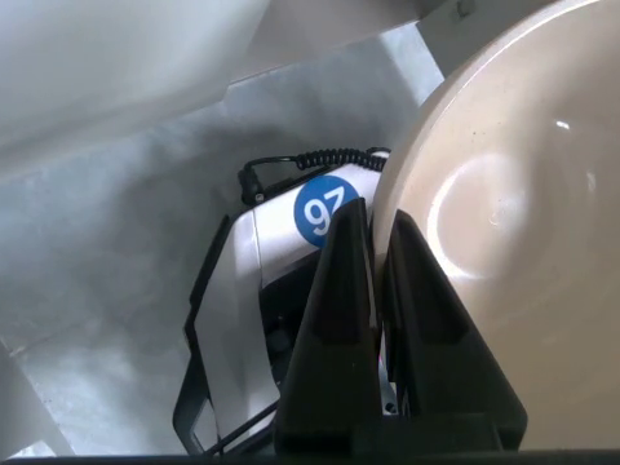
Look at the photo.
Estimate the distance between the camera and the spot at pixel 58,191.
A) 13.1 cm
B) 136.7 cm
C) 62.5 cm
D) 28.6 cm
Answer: C)
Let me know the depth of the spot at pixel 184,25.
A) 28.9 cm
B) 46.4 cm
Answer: A)
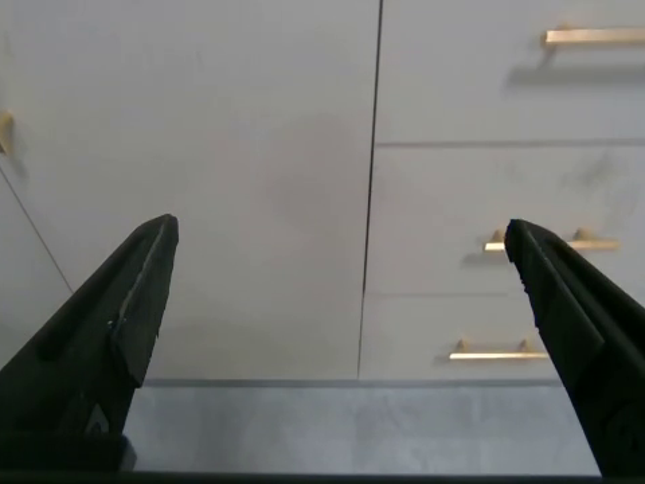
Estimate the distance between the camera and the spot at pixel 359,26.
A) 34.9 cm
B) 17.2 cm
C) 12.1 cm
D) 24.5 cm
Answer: A)
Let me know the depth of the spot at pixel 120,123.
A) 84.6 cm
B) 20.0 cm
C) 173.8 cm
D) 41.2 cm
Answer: D)
